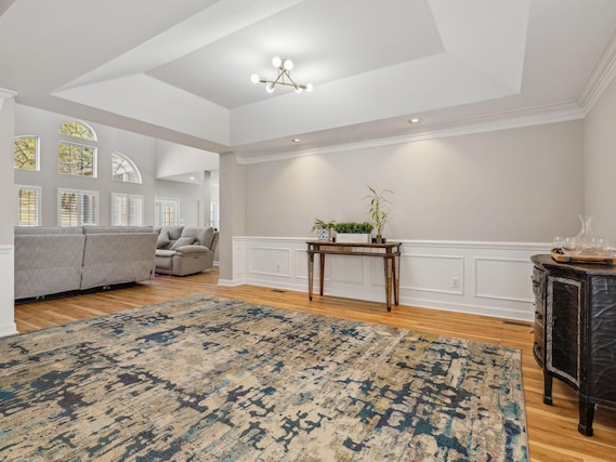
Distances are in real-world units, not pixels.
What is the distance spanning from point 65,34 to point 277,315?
3130 millimetres

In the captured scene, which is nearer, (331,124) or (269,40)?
(269,40)

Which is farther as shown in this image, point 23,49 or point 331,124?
point 331,124

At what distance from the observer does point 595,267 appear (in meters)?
1.74

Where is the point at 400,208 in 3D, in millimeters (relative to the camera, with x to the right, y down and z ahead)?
(1270, -313, 4410)

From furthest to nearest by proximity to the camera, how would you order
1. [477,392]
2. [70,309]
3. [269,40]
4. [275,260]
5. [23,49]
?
[275,260] > [70,309] > [269,40] > [23,49] > [477,392]

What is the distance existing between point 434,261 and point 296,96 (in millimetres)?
2896

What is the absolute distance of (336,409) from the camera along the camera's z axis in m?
1.85

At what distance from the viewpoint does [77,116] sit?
398 cm

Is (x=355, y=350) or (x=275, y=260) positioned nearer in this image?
(x=355, y=350)

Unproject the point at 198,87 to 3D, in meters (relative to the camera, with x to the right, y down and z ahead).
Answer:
(-1.44, -1.90, 4.30)

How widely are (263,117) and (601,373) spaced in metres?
4.52

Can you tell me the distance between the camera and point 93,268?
5081 mm

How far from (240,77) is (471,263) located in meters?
3.64

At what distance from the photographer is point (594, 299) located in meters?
1.65

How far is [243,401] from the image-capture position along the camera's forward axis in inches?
76.4

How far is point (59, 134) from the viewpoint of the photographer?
366 inches

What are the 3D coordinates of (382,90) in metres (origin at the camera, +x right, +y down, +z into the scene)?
(0.88, -1.65, 3.77)

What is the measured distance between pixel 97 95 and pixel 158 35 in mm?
1598

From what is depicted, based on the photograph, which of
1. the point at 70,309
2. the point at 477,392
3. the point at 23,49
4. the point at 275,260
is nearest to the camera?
the point at 477,392

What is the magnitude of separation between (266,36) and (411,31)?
1.38m

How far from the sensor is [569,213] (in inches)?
134

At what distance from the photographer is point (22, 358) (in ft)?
8.57
